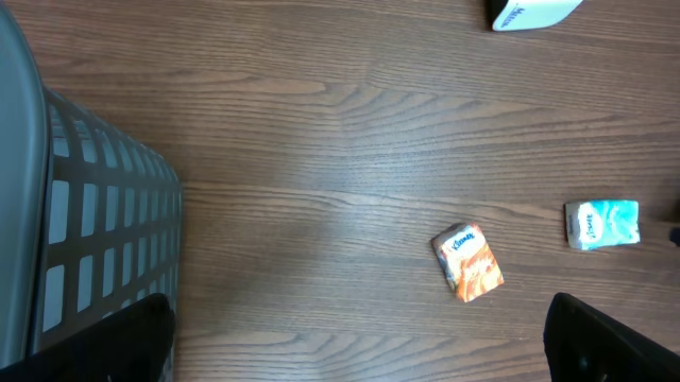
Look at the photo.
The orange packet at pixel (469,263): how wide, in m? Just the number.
0.054
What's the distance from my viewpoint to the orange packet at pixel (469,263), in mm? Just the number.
375
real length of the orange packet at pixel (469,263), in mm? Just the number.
78
